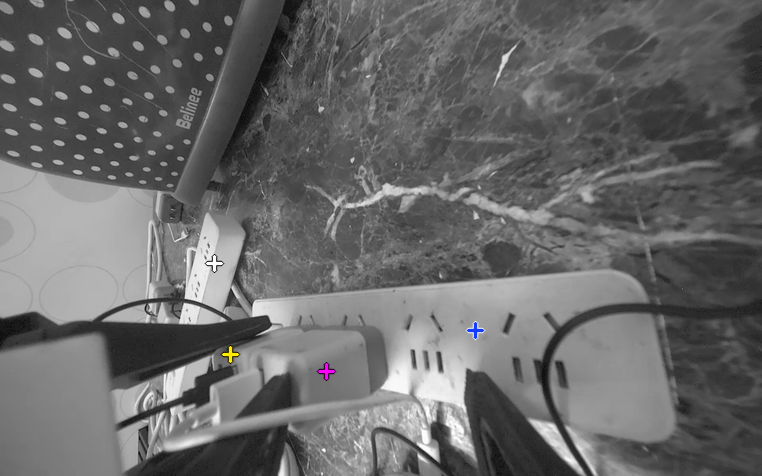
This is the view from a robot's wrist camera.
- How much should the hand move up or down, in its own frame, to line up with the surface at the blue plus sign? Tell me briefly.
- A correction of 1.3 cm up.
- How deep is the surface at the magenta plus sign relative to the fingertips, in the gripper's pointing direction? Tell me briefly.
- Approximately 0.8 cm.
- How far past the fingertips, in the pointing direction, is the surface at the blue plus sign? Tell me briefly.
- It's 1.3 cm.
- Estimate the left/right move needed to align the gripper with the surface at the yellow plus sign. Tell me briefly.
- It's 7.2 cm to the left.
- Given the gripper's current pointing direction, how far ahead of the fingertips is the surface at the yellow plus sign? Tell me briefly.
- That'd be 2.7 cm.
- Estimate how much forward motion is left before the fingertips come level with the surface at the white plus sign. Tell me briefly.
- Still 15.8 cm.
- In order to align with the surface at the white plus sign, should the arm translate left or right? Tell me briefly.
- Pretty sure it's left.
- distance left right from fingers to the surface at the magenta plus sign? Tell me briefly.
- About 2.1 cm to the left, I think.
